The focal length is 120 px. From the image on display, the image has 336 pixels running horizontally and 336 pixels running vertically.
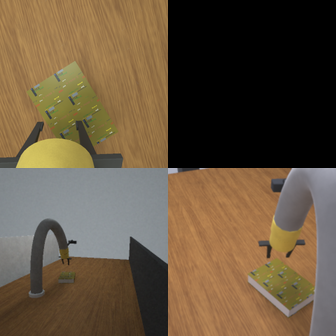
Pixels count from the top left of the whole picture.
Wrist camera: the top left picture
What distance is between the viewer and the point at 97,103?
25.3cm

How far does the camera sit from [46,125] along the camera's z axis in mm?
277

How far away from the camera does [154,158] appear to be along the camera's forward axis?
311 millimetres

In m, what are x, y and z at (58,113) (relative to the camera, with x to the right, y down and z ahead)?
(-0.055, 0.062, 0.246)

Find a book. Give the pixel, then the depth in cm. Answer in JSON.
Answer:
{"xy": [72, 105], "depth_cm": 24.8}

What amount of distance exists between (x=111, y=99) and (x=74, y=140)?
124mm

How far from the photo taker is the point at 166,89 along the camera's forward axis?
30.1 cm

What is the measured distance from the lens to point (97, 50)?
277 mm

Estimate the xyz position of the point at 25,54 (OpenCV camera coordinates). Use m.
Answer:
(-0.134, -0.067, 0.260)

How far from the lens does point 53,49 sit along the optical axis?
266mm

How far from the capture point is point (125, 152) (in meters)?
0.30

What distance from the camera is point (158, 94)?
29.9cm
